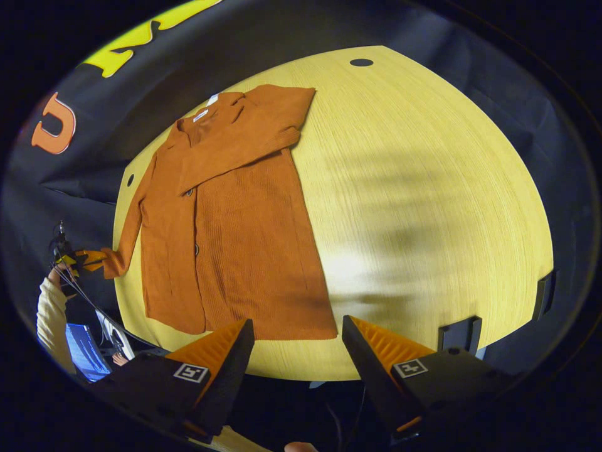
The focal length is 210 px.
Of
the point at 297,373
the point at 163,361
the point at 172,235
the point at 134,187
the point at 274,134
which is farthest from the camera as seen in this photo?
the point at 134,187

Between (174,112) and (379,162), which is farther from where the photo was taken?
(174,112)

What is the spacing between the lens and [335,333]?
0.211 meters

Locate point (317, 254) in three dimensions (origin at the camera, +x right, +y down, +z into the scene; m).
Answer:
(0.021, 0.040, 0.245)

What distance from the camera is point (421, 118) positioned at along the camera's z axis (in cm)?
23.2

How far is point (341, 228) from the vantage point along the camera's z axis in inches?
9.63

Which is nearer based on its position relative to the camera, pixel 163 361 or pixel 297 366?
pixel 163 361

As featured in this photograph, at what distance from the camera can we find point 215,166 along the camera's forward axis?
324 mm

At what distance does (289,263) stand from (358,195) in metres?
0.132

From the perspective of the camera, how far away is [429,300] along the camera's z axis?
18.4 centimetres

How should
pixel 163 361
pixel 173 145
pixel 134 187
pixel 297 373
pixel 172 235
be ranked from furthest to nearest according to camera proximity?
pixel 134 187, pixel 173 145, pixel 172 235, pixel 297 373, pixel 163 361

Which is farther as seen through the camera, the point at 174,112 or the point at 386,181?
the point at 174,112

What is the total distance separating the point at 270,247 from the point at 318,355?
7.14 inches

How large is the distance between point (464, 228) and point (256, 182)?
0.980 feet

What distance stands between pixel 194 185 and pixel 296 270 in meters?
0.263

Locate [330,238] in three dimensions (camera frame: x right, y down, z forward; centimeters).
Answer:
(3.6, 1.7, 24.7)

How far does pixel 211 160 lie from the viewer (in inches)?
13.14

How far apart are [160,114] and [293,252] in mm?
650

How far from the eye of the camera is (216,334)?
10.4 cm

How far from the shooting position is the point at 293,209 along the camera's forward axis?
10.56 inches

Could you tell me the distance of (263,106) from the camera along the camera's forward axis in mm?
327

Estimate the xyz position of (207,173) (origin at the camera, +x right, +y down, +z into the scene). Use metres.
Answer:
(-0.169, -0.109, 0.328)

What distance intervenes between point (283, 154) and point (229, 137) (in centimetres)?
13.5
